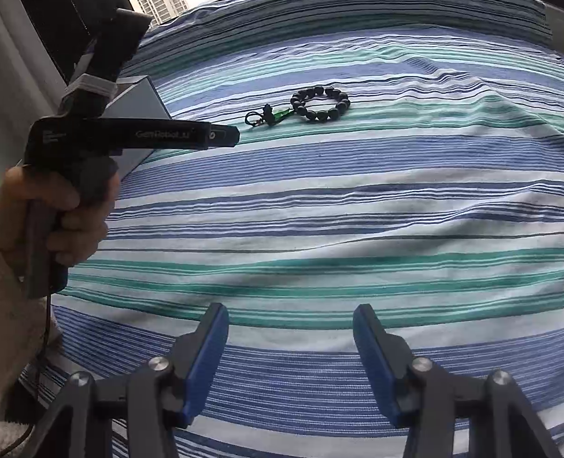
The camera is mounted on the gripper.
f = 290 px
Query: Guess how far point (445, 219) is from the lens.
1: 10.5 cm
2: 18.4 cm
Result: 2
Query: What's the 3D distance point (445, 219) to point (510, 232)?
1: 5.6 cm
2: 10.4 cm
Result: 1
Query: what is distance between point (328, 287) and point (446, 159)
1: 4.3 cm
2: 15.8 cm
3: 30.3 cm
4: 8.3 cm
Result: 2
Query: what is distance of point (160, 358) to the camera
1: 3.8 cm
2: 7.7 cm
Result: 2
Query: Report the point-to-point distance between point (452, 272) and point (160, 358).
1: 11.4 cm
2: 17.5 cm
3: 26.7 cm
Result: 2
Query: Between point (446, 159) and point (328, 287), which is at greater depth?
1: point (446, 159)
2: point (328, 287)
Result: 1
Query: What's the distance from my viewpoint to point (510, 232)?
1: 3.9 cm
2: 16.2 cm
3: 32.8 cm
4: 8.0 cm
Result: 2
